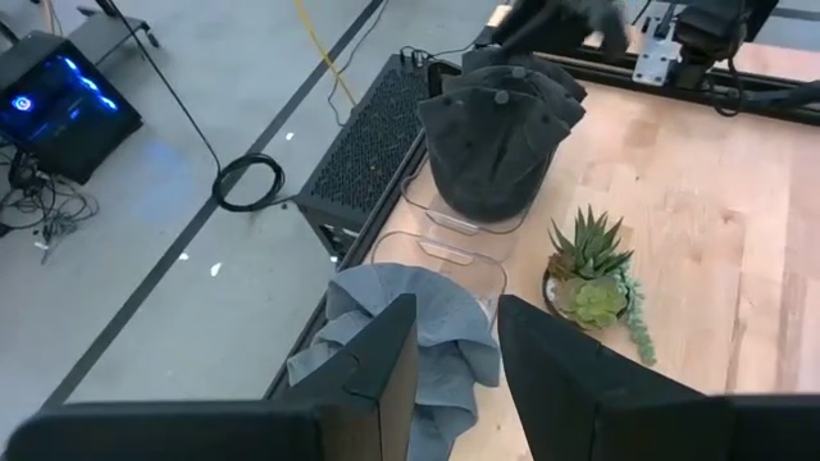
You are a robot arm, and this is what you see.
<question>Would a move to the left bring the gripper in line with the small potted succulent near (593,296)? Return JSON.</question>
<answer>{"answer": false}</answer>
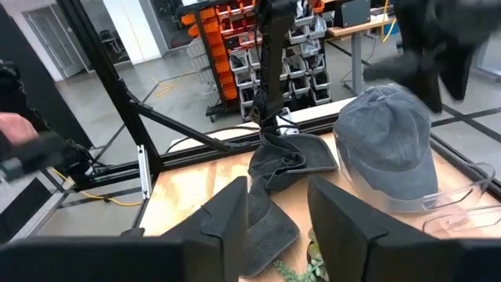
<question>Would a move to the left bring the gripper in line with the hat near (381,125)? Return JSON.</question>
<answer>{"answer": false}</answer>
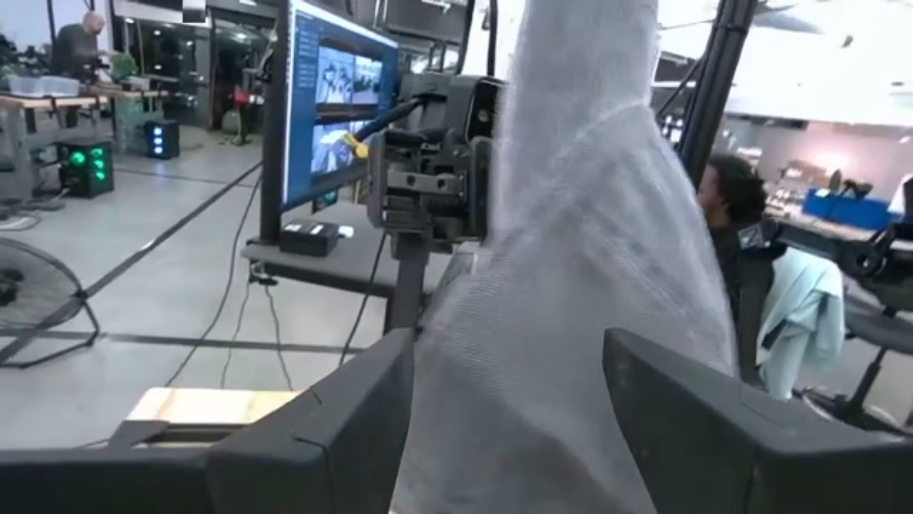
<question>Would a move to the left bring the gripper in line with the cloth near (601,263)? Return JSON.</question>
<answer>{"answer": false}</answer>
